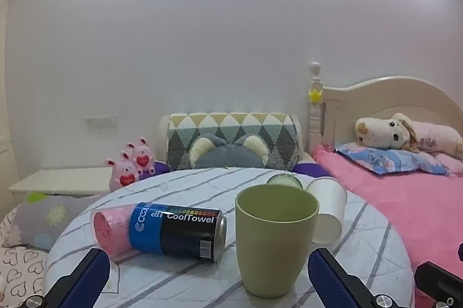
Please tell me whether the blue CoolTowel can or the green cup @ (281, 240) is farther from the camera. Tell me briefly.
The blue CoolTowel can, by depth.
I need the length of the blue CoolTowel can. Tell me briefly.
Maybe 11.4 centimeters.
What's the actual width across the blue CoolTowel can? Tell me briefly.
Best guess: 5.8 centimeters.
